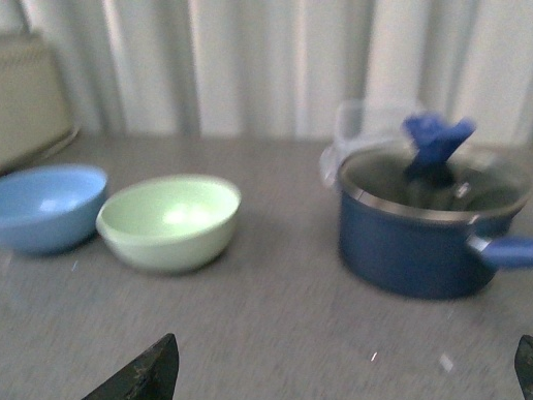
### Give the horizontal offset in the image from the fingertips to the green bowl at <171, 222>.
left by 157 millimetres

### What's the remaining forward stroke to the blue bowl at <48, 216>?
277 millimetres

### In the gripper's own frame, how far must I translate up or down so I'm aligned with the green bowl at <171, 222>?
down by 131 millimetres

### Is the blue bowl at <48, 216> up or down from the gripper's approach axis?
down

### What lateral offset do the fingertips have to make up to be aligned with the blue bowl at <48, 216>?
left by 253 millimetres

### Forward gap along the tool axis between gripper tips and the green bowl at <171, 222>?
337 millimetres

